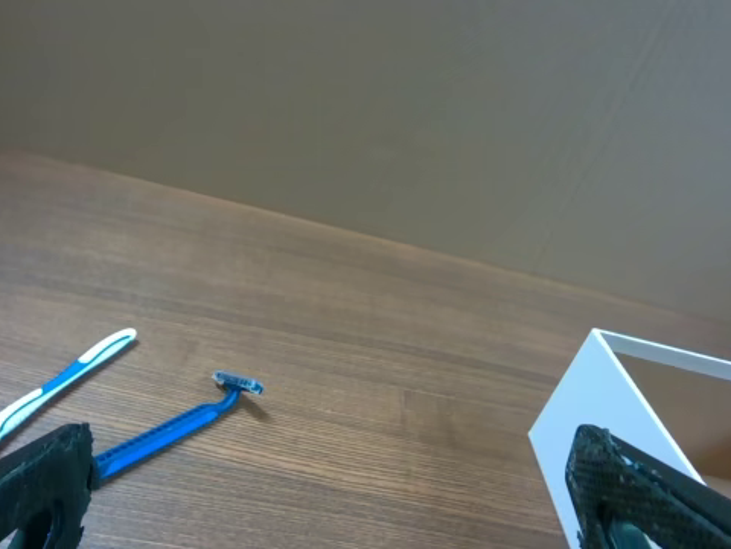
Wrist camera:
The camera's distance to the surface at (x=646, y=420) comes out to 271 mm.
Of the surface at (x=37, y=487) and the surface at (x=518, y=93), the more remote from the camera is the surface at (x=518, y=93).
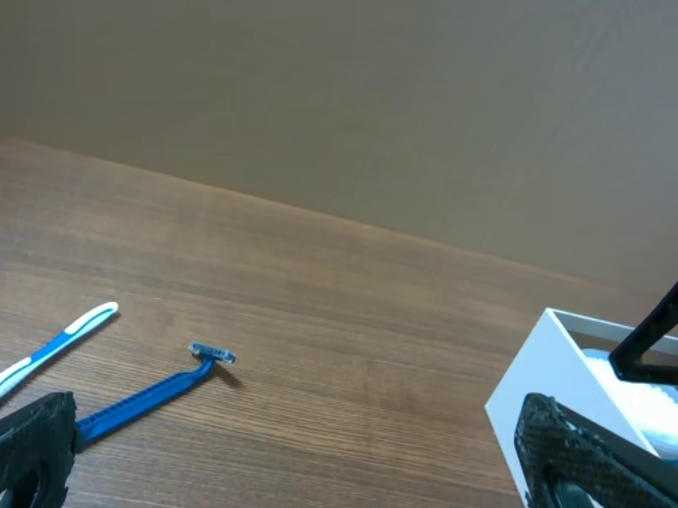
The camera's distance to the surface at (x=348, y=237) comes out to 590 mm.
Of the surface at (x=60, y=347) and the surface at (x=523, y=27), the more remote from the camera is the surface at (x=523, y=27).
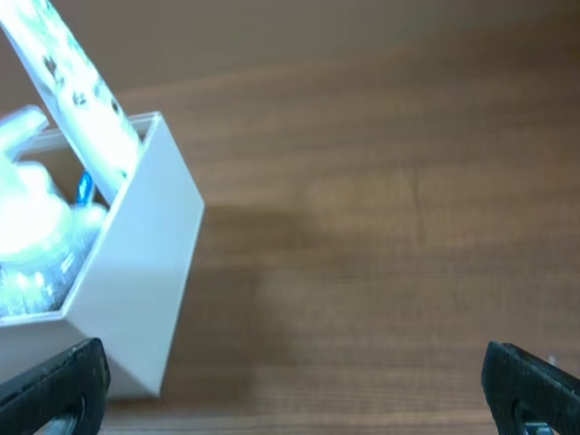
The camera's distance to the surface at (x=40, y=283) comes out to 208 mm.
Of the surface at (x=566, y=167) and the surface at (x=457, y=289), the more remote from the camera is the surface at (x=566, y=167).
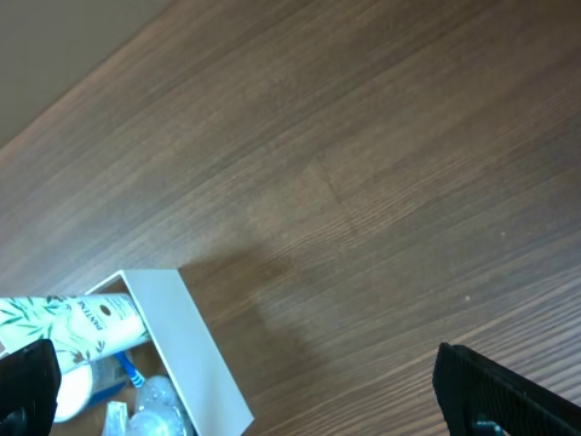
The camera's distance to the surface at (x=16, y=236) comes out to 518 mm.
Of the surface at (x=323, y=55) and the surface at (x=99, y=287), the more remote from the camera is the surface at (x=323, y=55).
